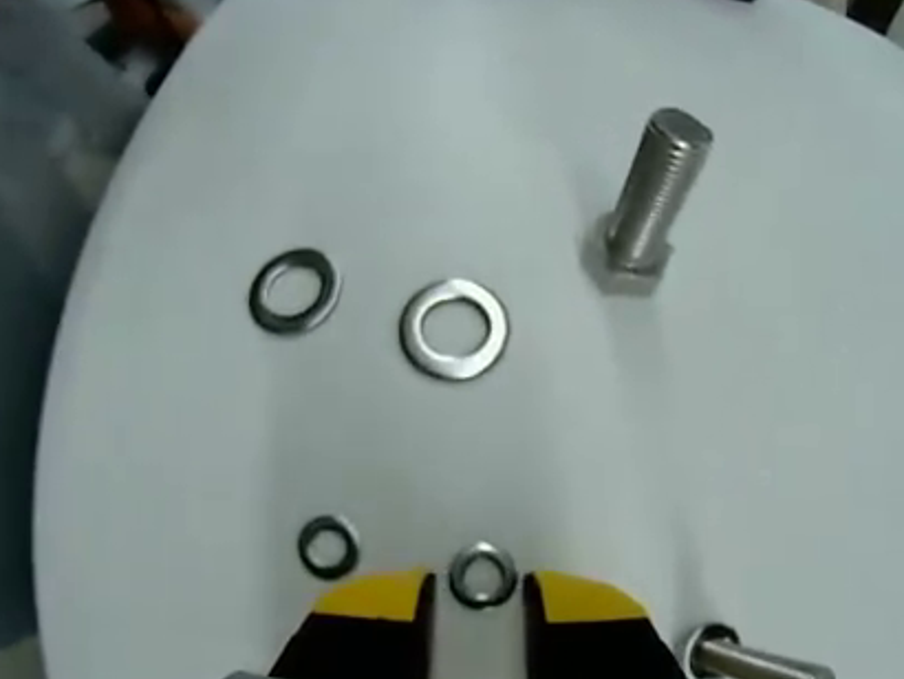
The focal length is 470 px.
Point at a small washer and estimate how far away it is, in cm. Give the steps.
Position in the image: (455, 369)
Edges: (417, 367), (491, 293)
Size in pixels = √((491 − 417)² + (367 − 293)²) = 105 px
Physical size ≈ 3.5 cm
Distance from the camera = focal length × physical size / size in pixels = 470 × 3.5 / 105 = 15.7 cm
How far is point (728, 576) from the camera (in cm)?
11.9
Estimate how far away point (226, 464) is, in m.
0.135
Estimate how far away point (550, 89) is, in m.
0.205
